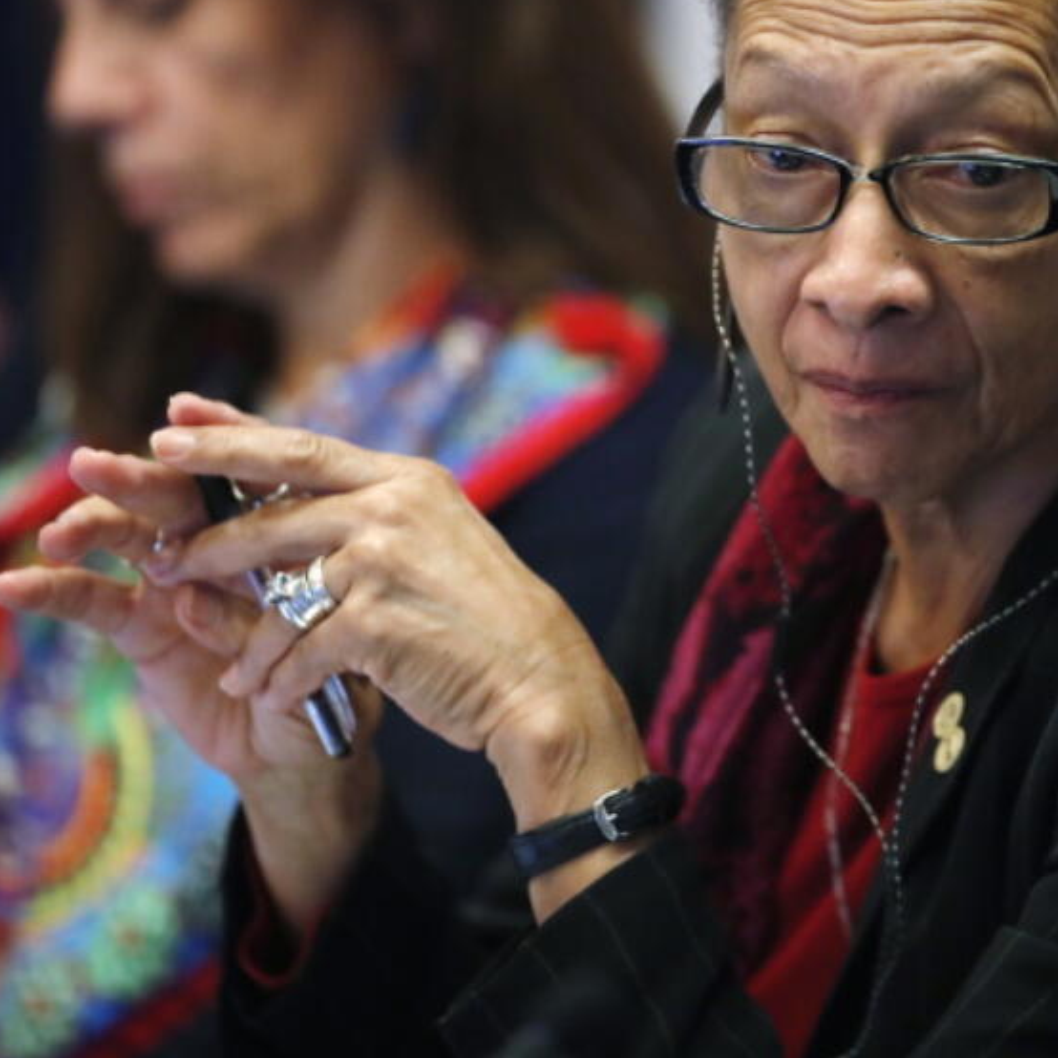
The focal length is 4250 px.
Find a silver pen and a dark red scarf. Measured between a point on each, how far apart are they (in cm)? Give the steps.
Silver pen: pixel (331, 688), depth ≈ 135.1 cm
Dark red scarf: pixel (738, 686), depth ≈ 139.0 cm
Difference across the image ≈ 12.9 cm
Depth difference = 139.0 - 135.1 = 3.9 cm
Total distance = sqrt(difference across the image^2 + depth difference^2) = sqrt(12.9^2 + 3.9^2) = 13.5 cm
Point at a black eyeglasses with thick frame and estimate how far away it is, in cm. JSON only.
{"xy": [892, 174], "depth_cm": 126.8}
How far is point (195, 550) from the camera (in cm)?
131.4
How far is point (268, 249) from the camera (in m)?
1.834
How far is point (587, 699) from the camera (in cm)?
130.3
